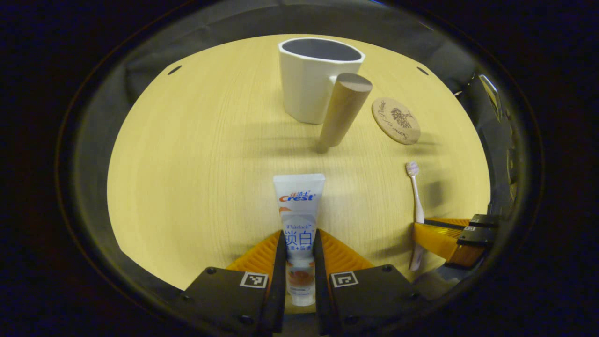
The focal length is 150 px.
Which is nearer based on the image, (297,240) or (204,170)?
(297,240)

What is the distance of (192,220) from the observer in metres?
0.134

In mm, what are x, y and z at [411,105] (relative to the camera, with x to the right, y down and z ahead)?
(204, -137, 188)

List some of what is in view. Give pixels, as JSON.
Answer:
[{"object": "cup", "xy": [314, 79]}, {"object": "toothpaste", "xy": [298, 219]}, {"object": "round cork coaster", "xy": [396, 120]}]

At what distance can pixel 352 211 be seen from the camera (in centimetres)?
14.3

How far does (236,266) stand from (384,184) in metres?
0.166

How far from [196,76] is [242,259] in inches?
14.04

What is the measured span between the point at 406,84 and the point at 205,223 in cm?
44.3

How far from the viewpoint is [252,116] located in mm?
166

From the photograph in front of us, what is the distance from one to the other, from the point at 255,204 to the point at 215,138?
10.3 centimetres

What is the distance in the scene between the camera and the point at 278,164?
0.153 metres

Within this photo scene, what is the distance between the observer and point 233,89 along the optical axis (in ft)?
0.587

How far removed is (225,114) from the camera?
6.56 inches

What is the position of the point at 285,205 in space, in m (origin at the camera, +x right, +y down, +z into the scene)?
(-0.010, 0.028, 0.106)

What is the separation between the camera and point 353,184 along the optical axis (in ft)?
0.494

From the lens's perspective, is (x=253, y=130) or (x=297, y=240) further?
(x=253, y=130)

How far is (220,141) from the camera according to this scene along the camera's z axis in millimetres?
157
